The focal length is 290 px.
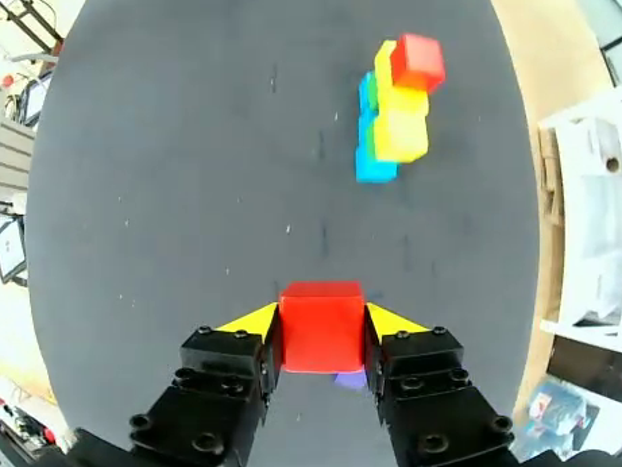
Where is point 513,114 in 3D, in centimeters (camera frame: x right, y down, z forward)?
(27.4, -15.6, 29.0)

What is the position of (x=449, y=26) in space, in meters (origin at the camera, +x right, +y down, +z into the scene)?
(0.188, -0.282, 0.280)

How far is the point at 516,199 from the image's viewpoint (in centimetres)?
29.1

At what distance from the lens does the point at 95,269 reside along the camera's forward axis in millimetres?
243

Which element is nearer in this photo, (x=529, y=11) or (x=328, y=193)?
(x=328, y=193)

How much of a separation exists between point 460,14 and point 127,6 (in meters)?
0.485

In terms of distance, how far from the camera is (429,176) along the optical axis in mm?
278

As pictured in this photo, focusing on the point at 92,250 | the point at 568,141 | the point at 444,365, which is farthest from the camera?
the point at 568,141

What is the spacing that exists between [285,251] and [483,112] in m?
0.290

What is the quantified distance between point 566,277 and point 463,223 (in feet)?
4.416

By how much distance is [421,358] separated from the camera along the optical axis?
0.070 meters

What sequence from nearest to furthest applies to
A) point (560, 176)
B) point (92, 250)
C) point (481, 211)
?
1. point (92, 250)
2. point (481, 211)
3. point (560, 176)

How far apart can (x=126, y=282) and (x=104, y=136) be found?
0.521ft

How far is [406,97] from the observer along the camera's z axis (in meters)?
0.182

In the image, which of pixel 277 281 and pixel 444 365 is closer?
pixel 444 365

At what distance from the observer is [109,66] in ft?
0.780

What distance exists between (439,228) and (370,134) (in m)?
0.128

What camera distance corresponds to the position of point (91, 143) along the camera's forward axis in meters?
0.240

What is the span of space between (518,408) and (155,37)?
209.3 cm

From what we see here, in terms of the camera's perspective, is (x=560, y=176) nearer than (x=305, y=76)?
No

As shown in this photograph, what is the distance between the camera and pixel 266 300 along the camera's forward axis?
10.33 inches

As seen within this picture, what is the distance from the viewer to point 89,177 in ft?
0.790

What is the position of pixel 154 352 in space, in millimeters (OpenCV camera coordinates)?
(-166, 130, 251)
